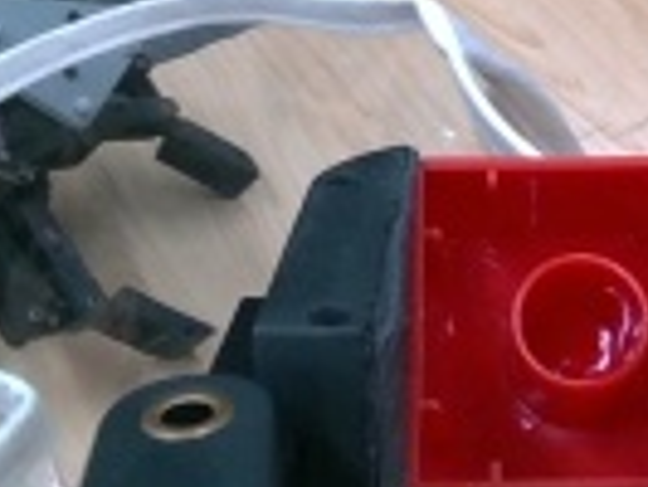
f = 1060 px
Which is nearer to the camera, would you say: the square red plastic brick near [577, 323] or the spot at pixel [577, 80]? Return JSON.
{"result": "square red plastic brick near [577, 323]"}
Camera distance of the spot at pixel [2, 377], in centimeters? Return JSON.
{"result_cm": 19.9}
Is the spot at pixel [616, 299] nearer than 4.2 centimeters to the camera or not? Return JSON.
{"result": false}
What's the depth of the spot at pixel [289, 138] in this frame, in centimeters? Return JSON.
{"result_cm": 49.5}
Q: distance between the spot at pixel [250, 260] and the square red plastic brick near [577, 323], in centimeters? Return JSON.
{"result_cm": 35.4}
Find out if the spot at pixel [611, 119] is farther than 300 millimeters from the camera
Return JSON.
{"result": true}
